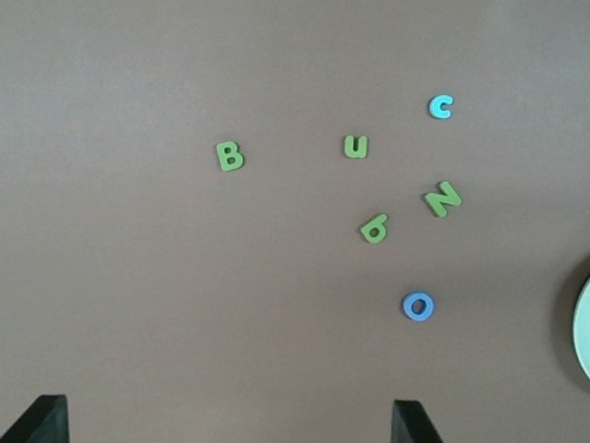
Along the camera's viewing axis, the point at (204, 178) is 24.1 in out.
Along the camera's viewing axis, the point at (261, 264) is 24.7 in out.
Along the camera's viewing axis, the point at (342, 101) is 23.9 in out.
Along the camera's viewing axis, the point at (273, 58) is 23.5 in out.
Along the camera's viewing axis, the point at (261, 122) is 23.8 in out.
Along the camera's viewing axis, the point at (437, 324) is 25.4 in out.
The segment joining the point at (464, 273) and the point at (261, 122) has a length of 11.3 in.
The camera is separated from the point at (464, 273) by 25.1 in.
